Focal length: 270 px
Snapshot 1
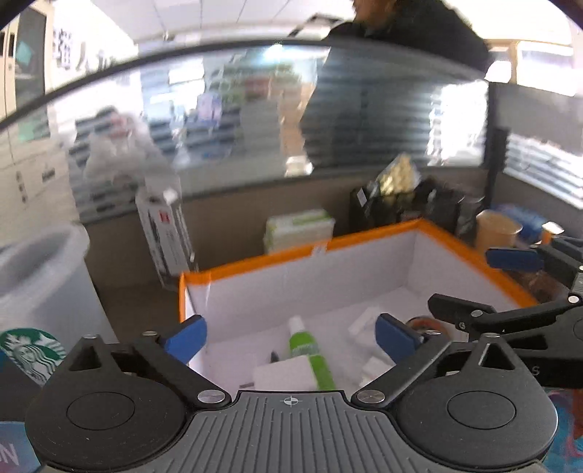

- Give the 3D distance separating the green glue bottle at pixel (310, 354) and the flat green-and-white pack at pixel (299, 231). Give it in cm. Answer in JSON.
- {"estimate_cm": 19.0}
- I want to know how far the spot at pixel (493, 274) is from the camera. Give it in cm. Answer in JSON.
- {"estimate_cm": 21.8}
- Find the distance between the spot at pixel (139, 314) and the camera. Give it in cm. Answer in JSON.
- {"estimate_cm": 34.8}
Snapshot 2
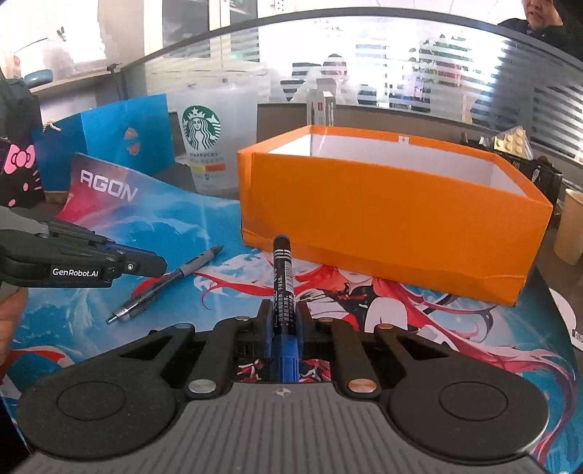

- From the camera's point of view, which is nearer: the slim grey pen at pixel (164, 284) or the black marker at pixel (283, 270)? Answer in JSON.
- {"estimate": "black marker"}
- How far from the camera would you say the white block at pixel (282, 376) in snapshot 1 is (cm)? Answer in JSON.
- {"estimate_cm": 22.3}
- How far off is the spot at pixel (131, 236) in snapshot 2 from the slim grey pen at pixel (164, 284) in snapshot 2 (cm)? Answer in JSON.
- {"estimate_cm": 14.4}
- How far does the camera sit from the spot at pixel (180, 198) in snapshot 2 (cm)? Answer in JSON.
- {"estimate_cm": 42.2}
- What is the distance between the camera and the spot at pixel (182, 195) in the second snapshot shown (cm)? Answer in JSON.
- {"estimate_cm": 42.7}
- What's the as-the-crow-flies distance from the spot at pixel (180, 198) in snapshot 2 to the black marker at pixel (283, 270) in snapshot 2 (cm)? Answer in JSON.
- {"estimate_cm": 33.0}
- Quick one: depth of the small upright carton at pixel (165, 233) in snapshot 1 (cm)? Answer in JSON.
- {"estimate_cm": 32.7}
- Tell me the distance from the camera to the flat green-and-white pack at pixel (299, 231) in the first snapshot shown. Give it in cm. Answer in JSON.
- {"estimate_cm": 39.4}
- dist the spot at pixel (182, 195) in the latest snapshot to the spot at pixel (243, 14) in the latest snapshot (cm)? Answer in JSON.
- {"estimate_cm": 129.8}
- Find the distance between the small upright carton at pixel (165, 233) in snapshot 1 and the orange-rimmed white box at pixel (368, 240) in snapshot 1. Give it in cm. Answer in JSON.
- {"estimate_cm": 25.3}
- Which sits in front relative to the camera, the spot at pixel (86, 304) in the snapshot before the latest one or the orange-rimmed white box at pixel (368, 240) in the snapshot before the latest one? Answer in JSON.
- {"estimate": "spot at pixel (86, 304) in the snapshot before the latest one"}
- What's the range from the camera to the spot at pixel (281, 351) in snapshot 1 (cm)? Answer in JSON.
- {"estimate_cm": 28.9}
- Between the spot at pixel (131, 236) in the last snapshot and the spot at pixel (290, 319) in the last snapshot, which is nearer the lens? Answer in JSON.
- {"estimate": "spot at pixel (290, 319) in the last snapshot"}
